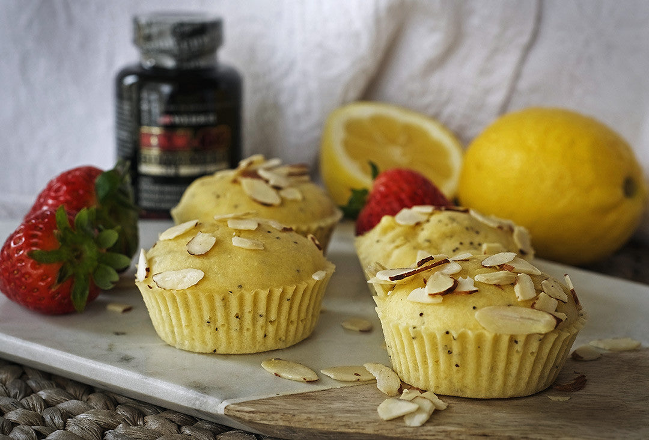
* **true-size winner the bottle cap seen at (177, 38) vs the halved lemon seen at (384, 148):** the halved lemon
* **the red strawberry seen at (97, 197) grip opening:** 3.7 cm
* **the dark glass bottle seen at (176, 108) - width:** 5.9 cm
* **the lemon poppy seed muffin seen at (476, 324) real-world length:** 6.6 cm
* **real distance the lemon poppy seed muffin seen at (476, 324) to the dark glass bottle seen at (176, 108):** 21.9 cm
* **physical length of the dark glass bottle seen at (176, 108):** 9.7 cm
